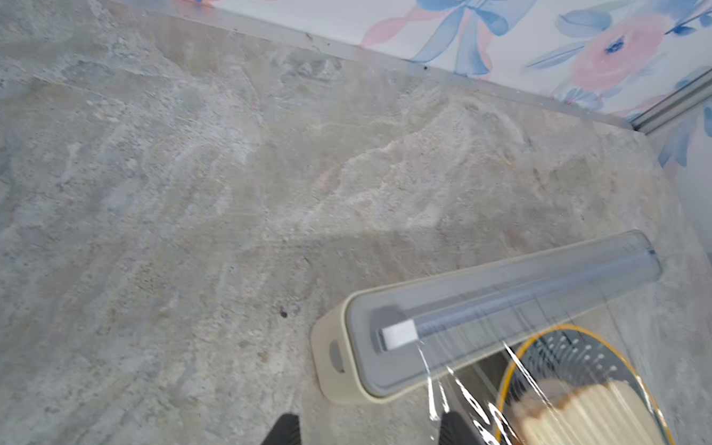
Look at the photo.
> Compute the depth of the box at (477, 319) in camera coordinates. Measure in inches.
That's 8.6 in.
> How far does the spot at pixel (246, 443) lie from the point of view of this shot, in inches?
7.7 in or so.
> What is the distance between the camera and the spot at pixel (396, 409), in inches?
The depth is 9.4 in.
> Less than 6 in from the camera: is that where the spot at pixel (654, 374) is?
no
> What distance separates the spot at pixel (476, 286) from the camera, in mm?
I'd say 228 mm.
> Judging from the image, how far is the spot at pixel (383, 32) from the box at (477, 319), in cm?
approx 30.1 cm
